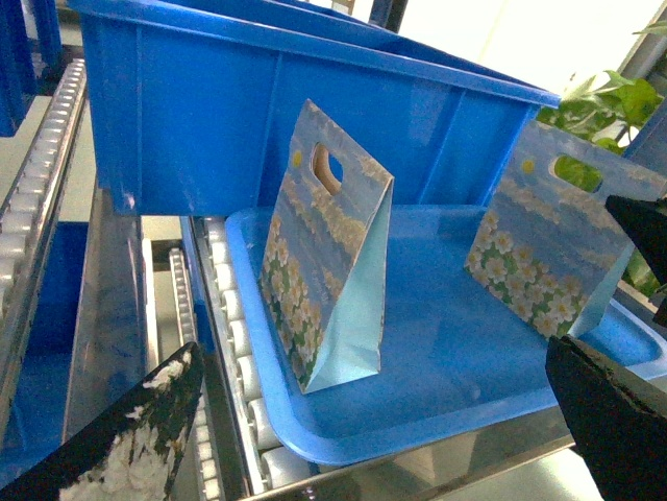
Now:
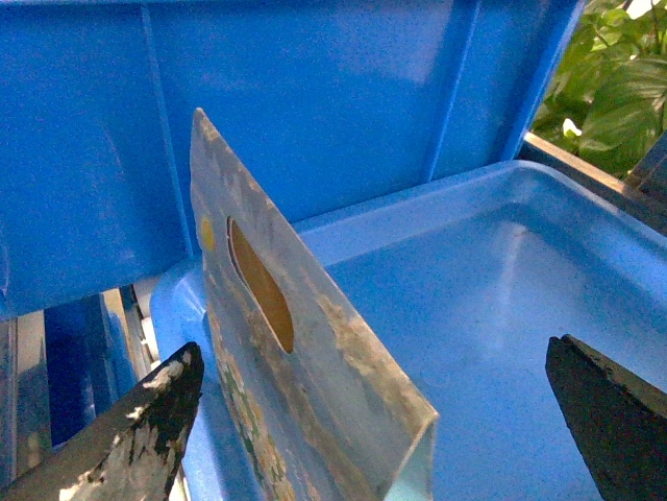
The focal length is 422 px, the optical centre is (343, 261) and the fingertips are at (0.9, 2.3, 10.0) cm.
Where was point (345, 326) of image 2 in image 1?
[367, 162]
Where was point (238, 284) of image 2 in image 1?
[311, 177]
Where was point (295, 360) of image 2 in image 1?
[339, 195]
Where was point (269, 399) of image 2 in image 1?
[309, 247]
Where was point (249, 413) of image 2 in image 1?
[284, 278]
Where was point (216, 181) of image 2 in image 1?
[313, 129]
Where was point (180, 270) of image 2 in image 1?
[246, 213]
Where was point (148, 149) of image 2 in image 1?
[254, 135]
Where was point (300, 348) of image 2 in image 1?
[344, 184]
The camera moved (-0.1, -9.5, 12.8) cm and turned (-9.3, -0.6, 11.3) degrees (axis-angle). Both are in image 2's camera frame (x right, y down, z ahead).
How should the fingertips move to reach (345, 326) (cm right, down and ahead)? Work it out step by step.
Match in image 1: (367, 162)
Lens distortion: small
Without the rotation = (367, 162) rotated by (9.3, 0.6, -11.3) degrees = (345, 83)
Parallax in y = 83 − 326 = -243 px
Pixels from centre = 83 − 261 = -178 px
Depth = (focal length × move down − pixels from centre × move ahead) / parallax = (422 × (-9.5) − (-178) × 12.8) / (-243) = (-4009 − (-2278.4)) / (-243) = -1730.6 / (-243) = 7.1 cm
Right of the camera = (x − centre x) × depth / focal length = (345 − 343) × 7.1 / 422 = 0.0 cm
Down from the camera = (y − centre y) × depth / focal length = (326 − 261) × 7.1 / 422 = 1.1 cm
Offset = (right, down, depth) − fingertips = (0.0, 1.1, 7.1) − (0.9, 2.3, 10.0) = (-0.9, -1.2, -2.9) cm
Is that point where the fingertips would close? no
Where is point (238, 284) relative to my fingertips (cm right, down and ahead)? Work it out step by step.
Match in image 1: (311, 177)
Lens distortion: small
Without the rotation = (311, 177) rotated by (9.3, 0.6, -11.3) degrees = (291, 111)
Parallax in y = 111 − 284 = -173 px
Pixels from centre = 111 − 261 = -150 px
Depth = (focal length × move down − pixels from centre × move ahead) / parallax = (422 × (-9.5) − (-150) × 12.8) / (-173) = (-4009 − (-1920)) / (-173) = -2089 / (-173) = 12.1 cm
Right of the camera = (x − centre x) × depth / focal length = (238 − 343) × 12.1 / 422 = -3.0 cm
Down from the camera = (y − centre y) × depth / focal length = (284 − 261) × 12.1 / 422 = 0.7 cm
Offset = (right, down, depth) − fingertips = (-3.0, 0.7, 12.1) − (0.9, 2.3, 10.0) = (-3.9, -1.6, 2.1) cm
Is that point where the fingertips would close? no
